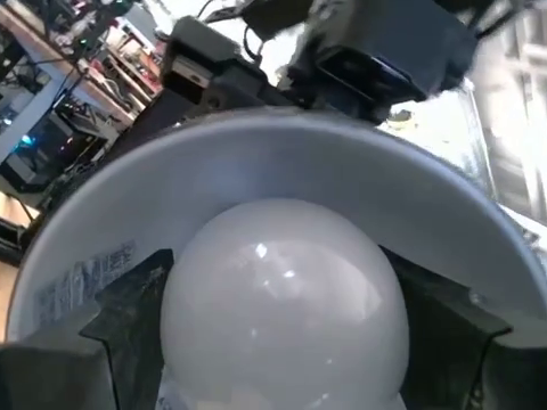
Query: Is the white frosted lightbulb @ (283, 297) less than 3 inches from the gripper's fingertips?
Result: Yes
